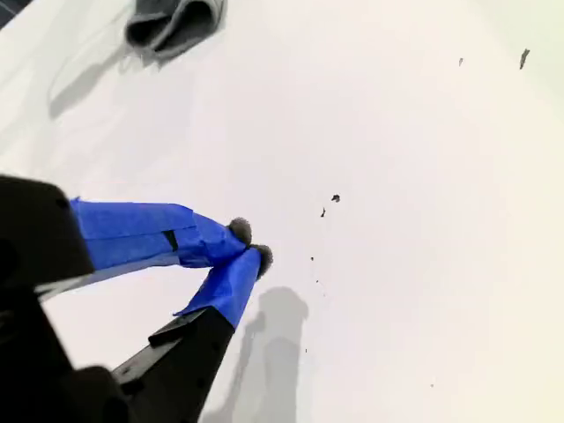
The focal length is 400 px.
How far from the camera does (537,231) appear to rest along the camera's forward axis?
0.419 feet

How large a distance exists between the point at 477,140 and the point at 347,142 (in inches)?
2.04

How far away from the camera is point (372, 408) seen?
0.131 m

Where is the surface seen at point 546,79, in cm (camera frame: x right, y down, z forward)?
(9.3, -4.6, 14.1)

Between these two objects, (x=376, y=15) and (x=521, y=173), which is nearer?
(x=521, y=173)

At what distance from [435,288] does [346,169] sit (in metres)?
0.061

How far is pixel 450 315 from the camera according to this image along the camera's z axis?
0.130m

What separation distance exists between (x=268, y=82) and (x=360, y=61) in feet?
0.177

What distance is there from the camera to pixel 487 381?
0.390 feet

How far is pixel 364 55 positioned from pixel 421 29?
2.7 centimetres

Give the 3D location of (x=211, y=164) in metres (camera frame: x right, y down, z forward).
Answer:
(-0.041, -0.025, 0.217)

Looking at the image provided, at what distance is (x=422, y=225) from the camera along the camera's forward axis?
0.477 ft

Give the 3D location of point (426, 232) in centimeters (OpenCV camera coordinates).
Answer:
(5.1, 0.8, 14.4)

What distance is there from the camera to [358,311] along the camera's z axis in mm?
146

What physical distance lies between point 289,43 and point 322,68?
0.034m

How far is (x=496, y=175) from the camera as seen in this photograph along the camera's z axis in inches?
5.46

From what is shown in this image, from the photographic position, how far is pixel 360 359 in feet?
0.456

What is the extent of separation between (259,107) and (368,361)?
0.139 meters

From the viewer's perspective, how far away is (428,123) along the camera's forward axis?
0.520 ft

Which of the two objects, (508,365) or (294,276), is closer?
(508,365)
